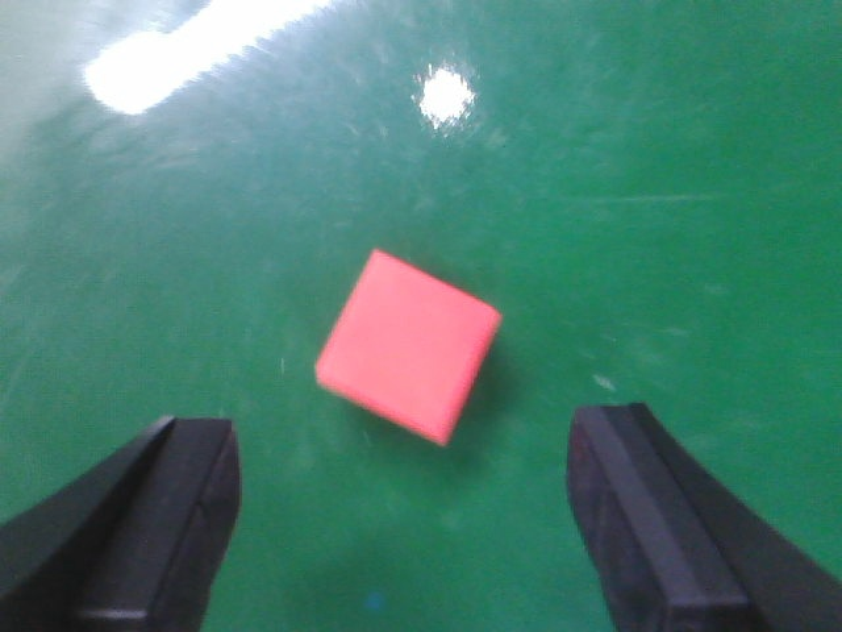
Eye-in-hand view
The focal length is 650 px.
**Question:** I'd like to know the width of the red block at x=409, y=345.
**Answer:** around 4.0 cm

